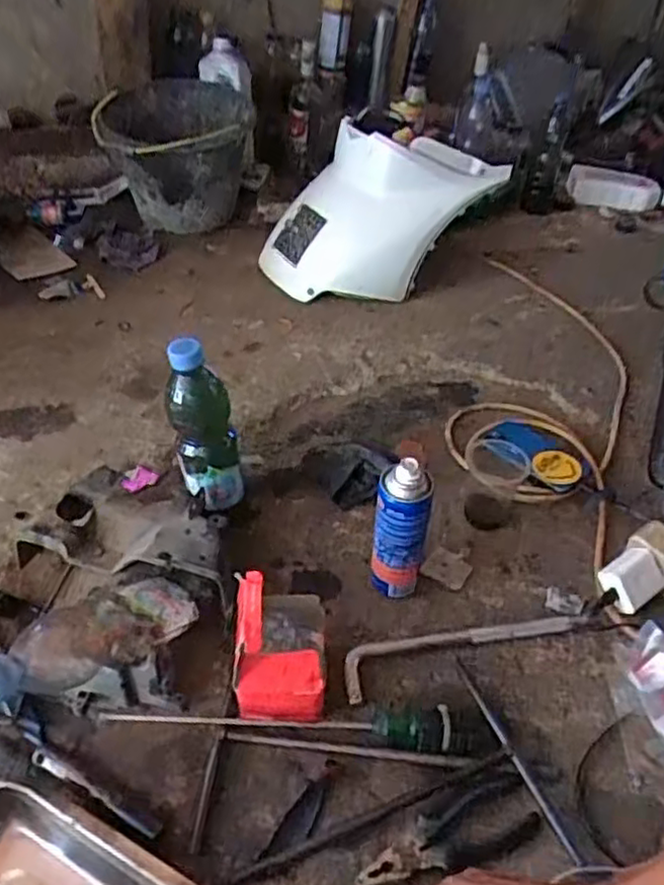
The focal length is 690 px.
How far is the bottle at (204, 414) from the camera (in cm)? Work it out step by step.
Edge pixels: (183, 336), (220, 513)
Physical span ≈ 19.2 cm
Span in pixels = √((220 − 183)² + (513 − 336)²) = 181 px
Depth = focal length × physical span ÷ span in pixels = 690 × 19.2 ÷ 181 = 73.2 cm
